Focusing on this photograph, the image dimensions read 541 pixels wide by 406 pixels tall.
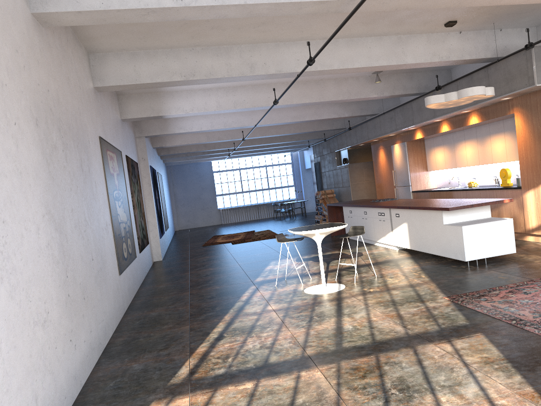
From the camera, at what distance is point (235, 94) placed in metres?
10.5

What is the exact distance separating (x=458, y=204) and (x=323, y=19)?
11.8ft

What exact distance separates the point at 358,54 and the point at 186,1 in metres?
4.10

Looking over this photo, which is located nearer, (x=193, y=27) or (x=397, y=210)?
(x=193, y=27)

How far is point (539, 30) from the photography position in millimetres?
8651

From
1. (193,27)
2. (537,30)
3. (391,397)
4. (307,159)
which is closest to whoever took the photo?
(391,397)

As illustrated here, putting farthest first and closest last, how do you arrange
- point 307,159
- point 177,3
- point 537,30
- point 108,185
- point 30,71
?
point 307,159 → point 537,30 → point 108,185 → point 177,3 → point 30,71

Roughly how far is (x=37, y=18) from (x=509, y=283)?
241 inches

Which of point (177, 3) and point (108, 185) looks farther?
point (108, 185)

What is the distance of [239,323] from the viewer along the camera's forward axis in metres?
5.78

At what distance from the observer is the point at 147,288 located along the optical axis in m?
9.00

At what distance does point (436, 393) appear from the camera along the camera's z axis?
3.34m

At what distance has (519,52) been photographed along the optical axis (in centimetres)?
777

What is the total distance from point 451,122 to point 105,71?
7522mm

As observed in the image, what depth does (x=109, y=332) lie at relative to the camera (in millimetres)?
5839

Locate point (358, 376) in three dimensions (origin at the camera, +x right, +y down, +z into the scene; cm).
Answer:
(55, 132, 379)

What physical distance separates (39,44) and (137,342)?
336 centimetres

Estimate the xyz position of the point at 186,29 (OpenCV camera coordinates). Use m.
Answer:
(-1.46, -2.59, 6.58)

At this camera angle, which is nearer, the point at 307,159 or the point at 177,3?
the point at 177,3

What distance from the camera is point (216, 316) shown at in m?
6.22

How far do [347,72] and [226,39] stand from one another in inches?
89.0

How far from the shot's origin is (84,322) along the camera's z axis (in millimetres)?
4692

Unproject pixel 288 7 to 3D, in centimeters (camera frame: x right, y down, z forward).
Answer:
(-3, -217, 494)
